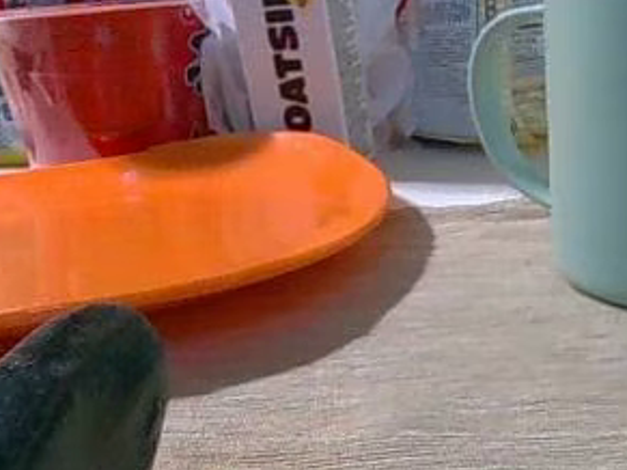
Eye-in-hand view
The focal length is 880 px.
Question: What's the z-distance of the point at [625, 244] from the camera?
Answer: That's 19.6 cm.

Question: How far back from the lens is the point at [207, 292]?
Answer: It's roughly 19.4 cm from the lens.

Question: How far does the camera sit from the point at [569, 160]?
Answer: I'd estimate 20.8 cm.

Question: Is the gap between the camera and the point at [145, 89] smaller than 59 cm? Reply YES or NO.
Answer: YES

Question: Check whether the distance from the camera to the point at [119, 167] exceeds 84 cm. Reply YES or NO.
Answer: NO

